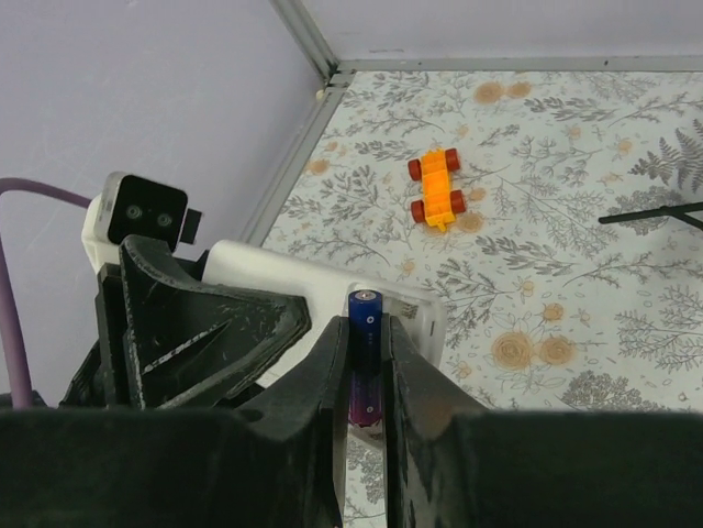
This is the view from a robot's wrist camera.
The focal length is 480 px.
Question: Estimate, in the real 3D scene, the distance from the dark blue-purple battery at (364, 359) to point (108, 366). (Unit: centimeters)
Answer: Around 14.0 centimeters, point to point.

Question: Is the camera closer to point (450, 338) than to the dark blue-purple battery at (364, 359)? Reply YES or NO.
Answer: NO

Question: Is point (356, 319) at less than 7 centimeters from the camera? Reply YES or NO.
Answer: NO

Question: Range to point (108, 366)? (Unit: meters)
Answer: It's roughly 0.216 meters from the lens.

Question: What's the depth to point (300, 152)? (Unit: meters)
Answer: I'd estimate 0.745 meters.

